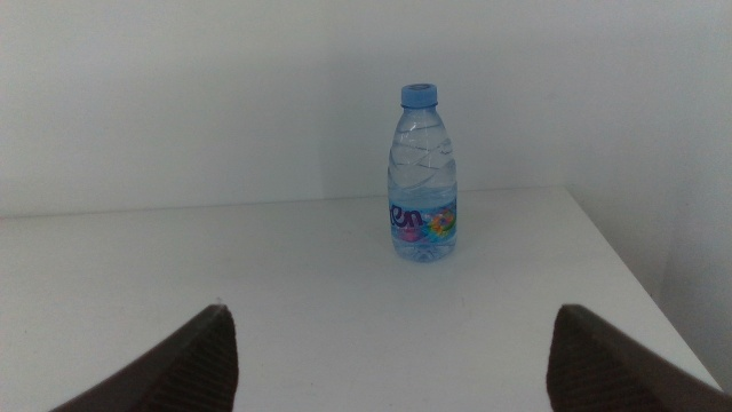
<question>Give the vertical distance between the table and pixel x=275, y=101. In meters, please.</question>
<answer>It's 0.131 metres up.</answer>
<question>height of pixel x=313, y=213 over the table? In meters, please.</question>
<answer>It's 0.000 metres up.</answer>
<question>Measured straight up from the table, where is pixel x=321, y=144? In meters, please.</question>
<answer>Its height is 0.075 metres.</answer>
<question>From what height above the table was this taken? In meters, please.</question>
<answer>It's 0.275 metres up.</answer>
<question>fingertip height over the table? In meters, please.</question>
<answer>I'd estimate 0.195 metres.</answer>
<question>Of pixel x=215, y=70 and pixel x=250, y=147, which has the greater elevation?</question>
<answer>Pixel x=215, y=70 is higher.</answer>
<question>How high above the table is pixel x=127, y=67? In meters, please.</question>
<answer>It's 0.179 metres up.</answer>
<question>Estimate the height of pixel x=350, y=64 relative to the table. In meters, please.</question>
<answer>Its height is 0.168 metres.</answer>
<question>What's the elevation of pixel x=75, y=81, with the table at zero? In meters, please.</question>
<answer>Its height is 0.166 metres.</answer>
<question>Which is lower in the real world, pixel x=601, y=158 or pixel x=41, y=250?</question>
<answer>It's pixel x=41, y=250.</answer>
